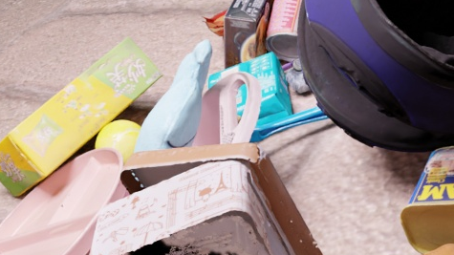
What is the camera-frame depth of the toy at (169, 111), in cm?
83.1
